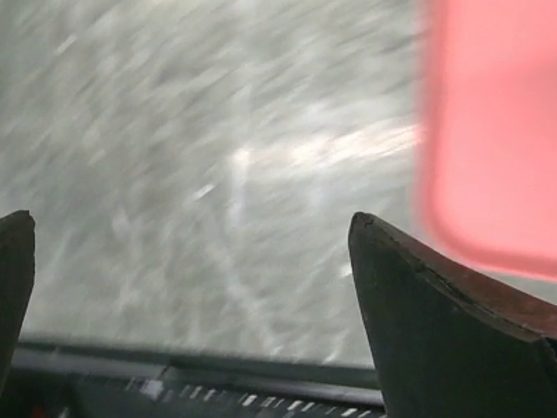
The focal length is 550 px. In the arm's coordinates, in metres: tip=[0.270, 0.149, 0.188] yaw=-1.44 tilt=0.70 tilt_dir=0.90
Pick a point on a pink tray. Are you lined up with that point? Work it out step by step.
Pink tray: at (532, 186)
Going straight down, the gripper lands at: (374, 82)
Gap right in the image ≈ 0.082 m
Gap up in the image ≈ -0.041 m
Image right, in the arm's axes = (cos(yaw), sin(yaw)) = (cos(-1.44), sin(-1.44)) = (0.130, -0.991)
Image up, in the arm's axes = (-sin(yaw), cos(yaw)) = (0.991, 0.130)
Move = gap right × image right + gap up × image up = 0.082 × (0.130, -0.991) + (-0.041) × (0.991, 0.130) = (-0.030, -0.087) m
New position = tip + move = (0.270, 0.149) + (-0.030, -0.087) = (0.240, 0.062) m
Length of the move = √((-0.030)² + (-0.087)²) = 0.092 m
Lined up (within 0.02 m)? 0.092 ≥ 0.02, so no
